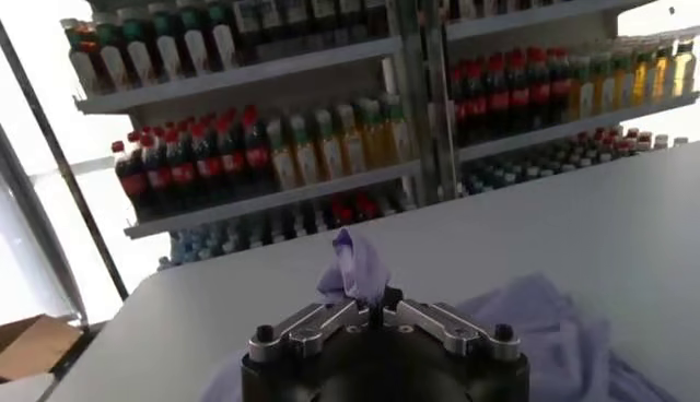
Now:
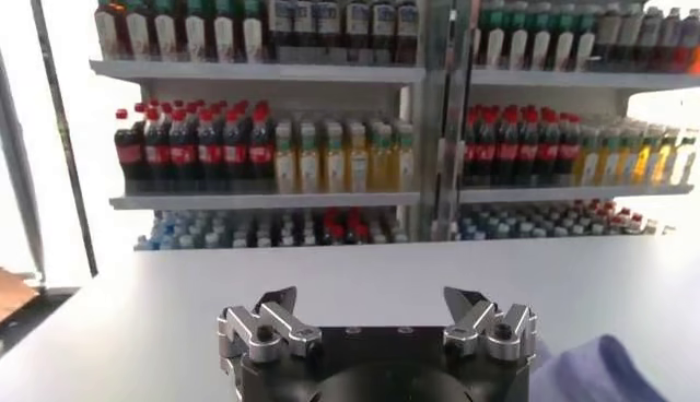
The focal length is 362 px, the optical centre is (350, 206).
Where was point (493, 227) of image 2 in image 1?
[500, 178]
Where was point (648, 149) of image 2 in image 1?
[643, 66]
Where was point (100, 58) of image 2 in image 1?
[84, 98]
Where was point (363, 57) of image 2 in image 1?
[339, 38]
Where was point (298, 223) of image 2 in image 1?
[307, 215]
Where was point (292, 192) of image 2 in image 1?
[295, 186]
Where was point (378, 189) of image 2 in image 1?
[378, 165]
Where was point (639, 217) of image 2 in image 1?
[647, 137]
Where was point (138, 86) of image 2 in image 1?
[127, 117]
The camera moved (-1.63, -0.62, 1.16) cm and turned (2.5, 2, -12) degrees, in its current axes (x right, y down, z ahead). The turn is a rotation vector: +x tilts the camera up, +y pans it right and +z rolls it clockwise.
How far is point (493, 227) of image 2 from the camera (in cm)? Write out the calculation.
In image 1: (500, 178)
Lens distortion: small
Without the rotation = (500, 178) rotated by (-2.5, -2, 12) degrees = (486, 224)
Parallax in x = 486 - 493 = -7 px, too small to triangulate
Estimated depth: about 121.6 cm
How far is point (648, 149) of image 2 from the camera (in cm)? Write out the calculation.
In image 1: (643, 66)
Lens distortion: small
Without the rotation = (643, 66) rotated by (-2.5, -2, 12) degrees = (639, 147)
Parallax in x = 639 - 648 = -9 px, too small to triangulate
Estimated depth: about 118.5 cm
